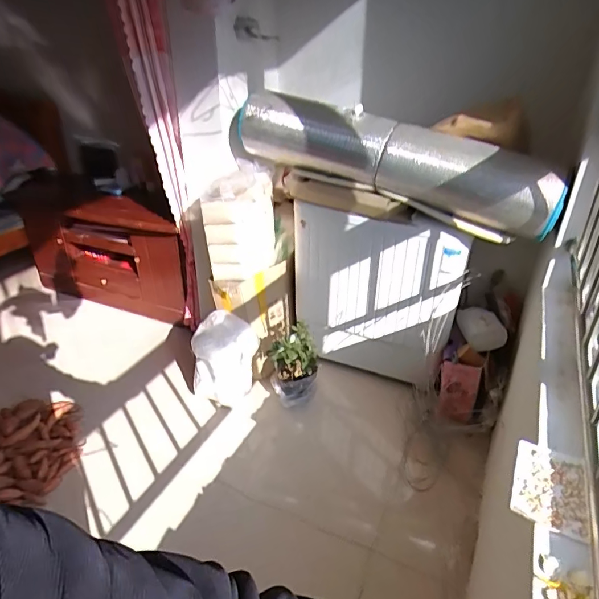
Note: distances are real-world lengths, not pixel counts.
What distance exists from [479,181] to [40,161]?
2119 mm

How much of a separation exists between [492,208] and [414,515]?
3.841ft

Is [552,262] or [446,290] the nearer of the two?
[552,262]

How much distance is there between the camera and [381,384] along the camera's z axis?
6.637ft

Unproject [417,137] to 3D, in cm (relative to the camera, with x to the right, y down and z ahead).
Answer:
(40.4, -55.5, 157.2)

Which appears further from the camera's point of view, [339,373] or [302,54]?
[339,373]

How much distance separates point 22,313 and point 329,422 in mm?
1668

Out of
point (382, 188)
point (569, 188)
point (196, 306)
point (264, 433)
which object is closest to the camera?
point (569, 188)

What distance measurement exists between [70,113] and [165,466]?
5.754 feet

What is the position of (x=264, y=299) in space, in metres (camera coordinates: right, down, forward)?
(-0.154, -0.001, 2.026)

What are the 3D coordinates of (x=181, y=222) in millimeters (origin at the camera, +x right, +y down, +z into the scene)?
(-512, -334, 2001)

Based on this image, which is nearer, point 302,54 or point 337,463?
point 302,54

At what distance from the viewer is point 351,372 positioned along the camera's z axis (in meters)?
2.065

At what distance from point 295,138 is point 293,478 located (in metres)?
1.559

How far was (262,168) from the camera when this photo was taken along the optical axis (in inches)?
72.46

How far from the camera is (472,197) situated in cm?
153.1

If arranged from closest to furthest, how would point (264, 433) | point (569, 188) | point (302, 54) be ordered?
point (569, 188) → point (302, 54) → point (264, 433)

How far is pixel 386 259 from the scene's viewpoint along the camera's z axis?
1828 millimetres

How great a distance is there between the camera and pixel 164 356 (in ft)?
7.200

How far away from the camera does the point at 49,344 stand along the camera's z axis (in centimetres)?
219.2

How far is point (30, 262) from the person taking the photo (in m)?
2.516

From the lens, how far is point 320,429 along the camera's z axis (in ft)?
7.144

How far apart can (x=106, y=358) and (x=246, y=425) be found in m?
0.821
